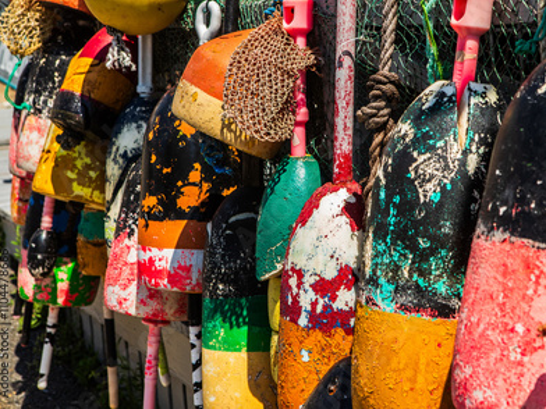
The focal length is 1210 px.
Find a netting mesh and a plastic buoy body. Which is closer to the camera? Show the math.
Netting mesh: at (265, 82), depth ≈ 173.8 cm
Plastic buoy body: at (177, 201), depth ≈ 194.8 cm
Depths: 173.8 < 194.8
Closer: netting mesh
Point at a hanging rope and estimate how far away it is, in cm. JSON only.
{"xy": [385, 78], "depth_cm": 162.1}
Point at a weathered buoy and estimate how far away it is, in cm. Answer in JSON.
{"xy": [293, 167], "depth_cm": 176.3}
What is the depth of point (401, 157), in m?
1.461
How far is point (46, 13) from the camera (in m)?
2.475
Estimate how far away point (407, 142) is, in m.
1.464
